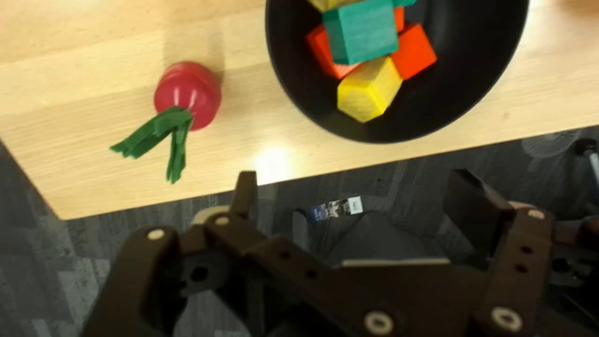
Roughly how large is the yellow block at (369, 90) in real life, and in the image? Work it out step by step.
Real size ≈ 5.1 cm
Opposite edges: (344, 112), (396, 69)
Size in the image = √((396 - 344)² + (112 - 69)²) = 67 px
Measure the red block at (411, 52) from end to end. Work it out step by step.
Real size ≈ 3.3 cm
Opposite edges: (401, 32), (420, 70)
Size in the image = √((420 - 401)² + (70 - 32)²) = 42 px
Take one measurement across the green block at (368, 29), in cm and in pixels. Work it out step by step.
Real size ≈ 4.5 cm
Opposite edges: (329, 39), (395, 23)
Size in the image = √((395 - 329)² + (39 - 23)²) = 68 px
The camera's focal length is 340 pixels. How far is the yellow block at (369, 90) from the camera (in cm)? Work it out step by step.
Distance = focal length × real size / size in the image = 340 × 5.1 / 67 = 25.9 cm
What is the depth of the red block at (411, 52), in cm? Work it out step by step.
Distance = focal length × real size / size in the image = 340 × 3.3 / 42 = 26.7 cm
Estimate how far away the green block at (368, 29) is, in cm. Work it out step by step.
Distance = focal length × real size / size in the image = 340 × 4.5 / 68 = 22.5 cm
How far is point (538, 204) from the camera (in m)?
1.516
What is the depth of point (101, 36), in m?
0.286
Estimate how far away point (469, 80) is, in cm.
26.1
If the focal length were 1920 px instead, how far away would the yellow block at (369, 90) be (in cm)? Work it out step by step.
Distance = focal length × real size / size in the image = 1920 × 5.1 / 67 = 146.1 cm
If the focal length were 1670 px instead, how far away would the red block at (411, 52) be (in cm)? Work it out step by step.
Distance = focal length × real size / size in the image = 1670 × 3.3 / 42 = 131.2 cm
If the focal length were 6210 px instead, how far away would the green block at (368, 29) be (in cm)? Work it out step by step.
Distance = focal length × real size / size in the image = 6210 × 4.5 / 68 = 411.0 cm
